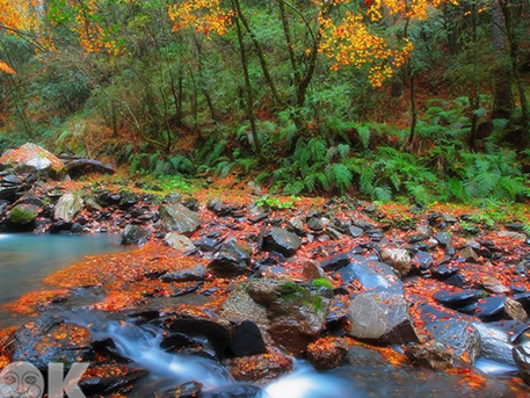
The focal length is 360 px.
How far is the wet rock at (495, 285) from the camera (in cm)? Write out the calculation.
Opposite edges: (483, 277), (508, 292)
True size ≈ 38.1 cm
Size in pixels = √((508 − 483)² + (292 − 277)²) = 29 px
Depth = focal length × true size / size in pixels = 360 × 38.1 / 29 = 473.0 cm
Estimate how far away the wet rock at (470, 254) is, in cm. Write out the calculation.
Opposite edges: (459, 255), (478, 255)
True size ≈ 29.7 cm
Size in pixels = 478 − 459 = 19 px
Depth = focal length × true size / size in pixels = 360 × 29.7 / 19 = 562.7 cm
